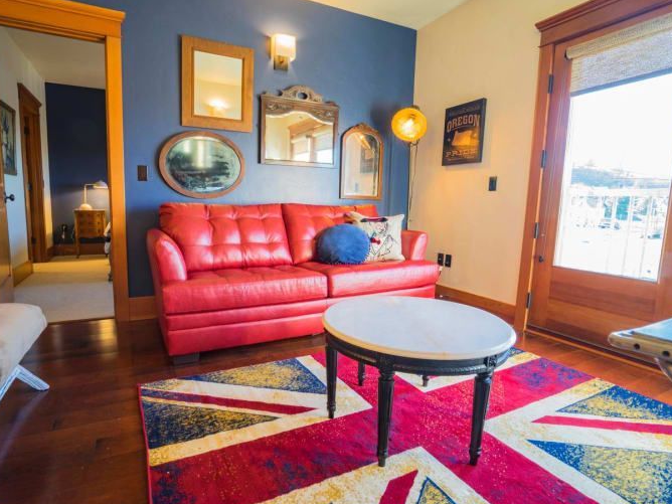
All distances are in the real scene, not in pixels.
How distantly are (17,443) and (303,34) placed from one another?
3538 mm

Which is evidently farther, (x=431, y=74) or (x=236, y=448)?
(x=431, y=74)

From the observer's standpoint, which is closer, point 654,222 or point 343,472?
point 343,472

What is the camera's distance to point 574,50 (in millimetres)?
2670

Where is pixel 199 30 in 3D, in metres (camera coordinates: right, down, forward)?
(-1.11, -1.80, 2.90)

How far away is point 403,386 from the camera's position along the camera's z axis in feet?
6.24

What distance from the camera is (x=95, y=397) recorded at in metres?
1.68

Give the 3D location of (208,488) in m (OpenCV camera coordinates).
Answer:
(-0.42, 0.77, 1.18)

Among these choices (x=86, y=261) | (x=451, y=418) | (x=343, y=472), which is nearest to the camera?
(x=343, y=472)

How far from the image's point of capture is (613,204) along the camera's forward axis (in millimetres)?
2563

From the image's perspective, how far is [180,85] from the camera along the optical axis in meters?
2.88

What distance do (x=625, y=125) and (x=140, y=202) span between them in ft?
11.4

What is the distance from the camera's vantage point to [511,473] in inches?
52.2

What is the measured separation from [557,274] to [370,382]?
1.80 meters

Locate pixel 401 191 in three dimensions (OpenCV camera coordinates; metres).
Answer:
(0.73, -0.68, 4.19)

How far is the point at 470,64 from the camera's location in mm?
3462

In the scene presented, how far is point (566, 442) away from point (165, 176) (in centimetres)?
301

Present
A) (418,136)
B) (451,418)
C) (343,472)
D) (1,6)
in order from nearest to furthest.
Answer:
(343,472), (451,418), (1,6), (418,136)

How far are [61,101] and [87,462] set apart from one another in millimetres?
6596

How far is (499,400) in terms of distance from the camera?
1.81 metres

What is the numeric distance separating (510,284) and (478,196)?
0.83m

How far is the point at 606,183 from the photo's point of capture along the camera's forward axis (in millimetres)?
2596

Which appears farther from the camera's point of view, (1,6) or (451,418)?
(1,6)
